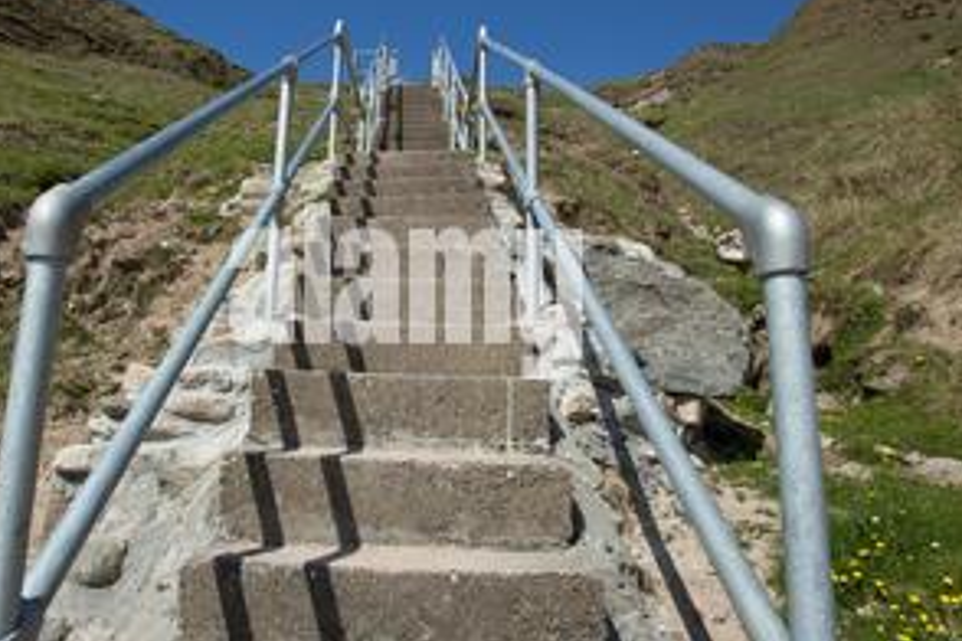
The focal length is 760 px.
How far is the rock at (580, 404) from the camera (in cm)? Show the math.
Edges: (577, 380), (577, 424)
Actual size ≈ 18.7 cm
Apparent size = 424 - 380 = 44 px
Depth = focal length × actual size / apparent size = 760 × 18.7 / 44 = 323.0 cm
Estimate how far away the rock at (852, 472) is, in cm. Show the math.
Edges: (825, 466), (874, 475)
Actual size ≈ 27.8 cm
Apparent size = √((874 - 825)² + (475 - 466)²) = 50 px
Depth = focal length × actual size / apparent size = 760 × 27.8 / 50 = 422.6 cm
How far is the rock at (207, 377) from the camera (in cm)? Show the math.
Edges: (181, 377), (237, 382)
Actual size ≈ 23.7 cm
Apparent size = √((237 - 181)² + (382 - 377)²) = 56 px
Depth = focal length × actual size / apparent size = 760 × 23.7 / 56 = 321.6 cm
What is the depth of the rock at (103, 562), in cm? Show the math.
Edges: (72, 570), (123, 570)
Actual size ≈ 18.3 cm
Apparent size = 123 - 72 = 51 px
Depth = focal length × actual size / apparent size = 760 × 18.3 / 51 = 272.7 cm
